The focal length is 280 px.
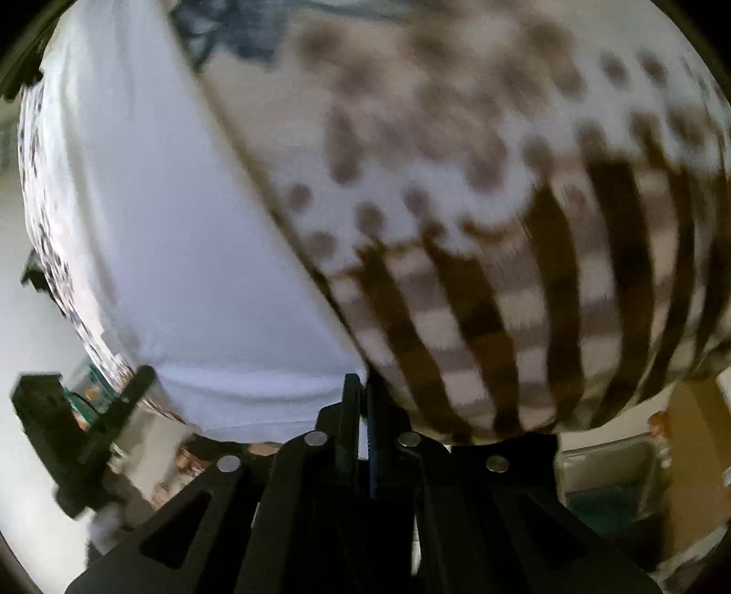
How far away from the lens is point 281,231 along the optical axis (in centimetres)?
9.8

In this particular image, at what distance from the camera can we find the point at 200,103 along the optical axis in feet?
0.25

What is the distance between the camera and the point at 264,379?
14.4cm

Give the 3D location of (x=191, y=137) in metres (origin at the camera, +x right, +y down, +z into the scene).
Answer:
(-0.078, -0.079, 0.086)

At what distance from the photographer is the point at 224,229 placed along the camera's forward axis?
4.07 inches

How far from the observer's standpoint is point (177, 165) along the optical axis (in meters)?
0.09

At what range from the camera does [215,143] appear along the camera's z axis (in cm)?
8.6

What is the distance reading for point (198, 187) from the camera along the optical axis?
9.7cm

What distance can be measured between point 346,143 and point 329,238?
0.03 m

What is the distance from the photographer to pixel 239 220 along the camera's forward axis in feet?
0.33

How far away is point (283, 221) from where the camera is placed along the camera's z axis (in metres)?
0.10

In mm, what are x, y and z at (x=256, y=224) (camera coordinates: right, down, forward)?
(-43, -35, 98)

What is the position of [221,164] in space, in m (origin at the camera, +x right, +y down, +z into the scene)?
(-0.060, -0.061, 0.090)
